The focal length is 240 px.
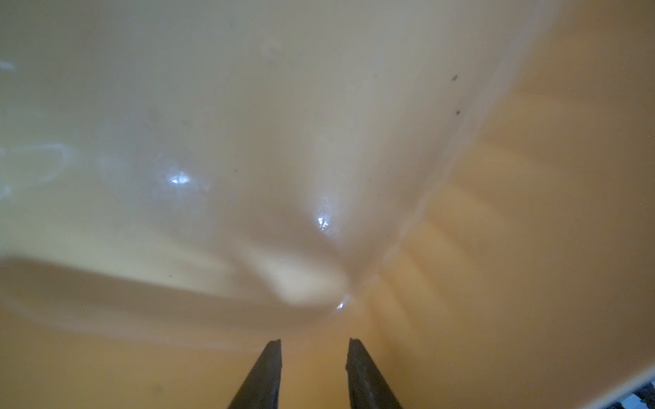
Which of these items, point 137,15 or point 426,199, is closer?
point 137,15

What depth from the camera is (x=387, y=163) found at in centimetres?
8.8

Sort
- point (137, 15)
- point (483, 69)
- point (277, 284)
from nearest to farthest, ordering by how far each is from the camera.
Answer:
point (137, 15) → point (483, 69) → point (277, 284)

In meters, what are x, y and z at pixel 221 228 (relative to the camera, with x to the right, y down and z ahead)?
(-0.039, 0.009, 0.084)

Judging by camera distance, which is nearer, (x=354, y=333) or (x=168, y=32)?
(x=168, y=32)

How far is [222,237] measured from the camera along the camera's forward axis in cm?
8.6

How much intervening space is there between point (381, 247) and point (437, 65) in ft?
0.211

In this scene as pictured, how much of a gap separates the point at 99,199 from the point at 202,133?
0.038 metres

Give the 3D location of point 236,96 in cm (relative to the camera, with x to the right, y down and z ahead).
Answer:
(-2.6, -2.9, 6.8)

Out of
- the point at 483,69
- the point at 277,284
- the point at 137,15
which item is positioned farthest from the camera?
the point at 277,284

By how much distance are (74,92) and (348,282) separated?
0.358 ft

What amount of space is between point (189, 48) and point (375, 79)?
52 mm

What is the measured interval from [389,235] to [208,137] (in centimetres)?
7.7

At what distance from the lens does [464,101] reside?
84 millimetres

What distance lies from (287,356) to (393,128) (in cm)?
10.0

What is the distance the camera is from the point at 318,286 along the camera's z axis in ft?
0.351

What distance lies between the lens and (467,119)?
86 millimetres

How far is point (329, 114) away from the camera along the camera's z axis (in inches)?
2.99

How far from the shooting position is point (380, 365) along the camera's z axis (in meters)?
0.084

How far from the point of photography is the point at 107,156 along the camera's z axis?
67 mm

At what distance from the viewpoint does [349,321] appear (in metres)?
0.103

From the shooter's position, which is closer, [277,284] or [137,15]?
[137,15]

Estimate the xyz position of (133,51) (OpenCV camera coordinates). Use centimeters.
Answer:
(-4.8, -3.6, 5.8)
